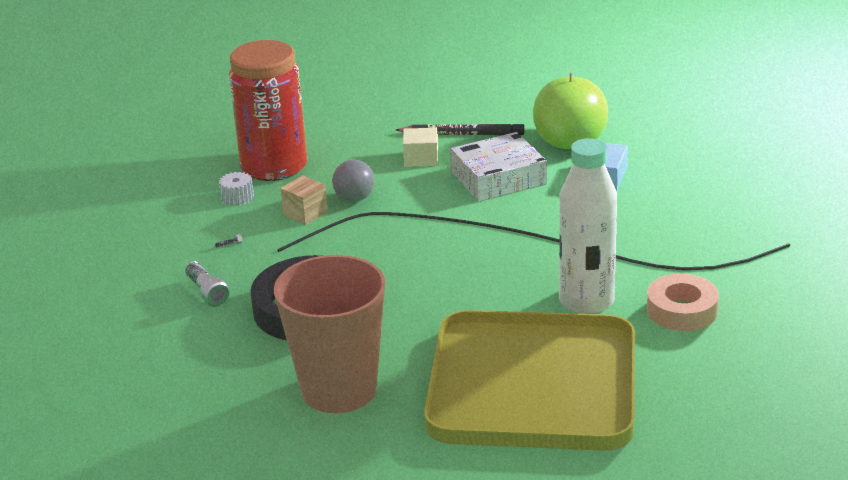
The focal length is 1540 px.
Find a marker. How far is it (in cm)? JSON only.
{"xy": [471, 129], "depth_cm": 165.9}
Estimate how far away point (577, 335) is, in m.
1.341
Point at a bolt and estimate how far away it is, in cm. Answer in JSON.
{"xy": [208, 284], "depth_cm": 139.7}
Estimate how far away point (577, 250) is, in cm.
134.1
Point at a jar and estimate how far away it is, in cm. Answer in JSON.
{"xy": [268, 110], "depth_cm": 155.0}
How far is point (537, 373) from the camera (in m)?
1.297
